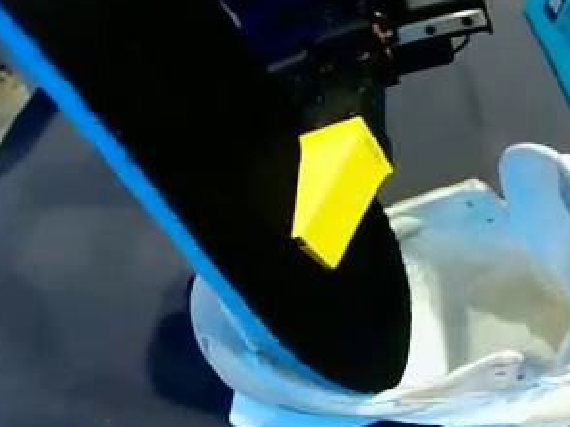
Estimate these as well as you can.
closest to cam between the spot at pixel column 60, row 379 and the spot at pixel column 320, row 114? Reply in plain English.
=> It's the spot at pixel column 320, row 114.
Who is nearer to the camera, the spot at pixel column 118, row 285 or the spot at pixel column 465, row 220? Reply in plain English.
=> The spot at pixel column 465, row 220 is in front.
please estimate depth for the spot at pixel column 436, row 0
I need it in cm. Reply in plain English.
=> The depth is 51.5cm.
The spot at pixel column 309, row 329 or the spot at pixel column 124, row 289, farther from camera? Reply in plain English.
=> It would be the spot at pixel column 124, row 289.
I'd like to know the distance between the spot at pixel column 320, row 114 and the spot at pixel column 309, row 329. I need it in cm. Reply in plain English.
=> Close to 6.5cm.
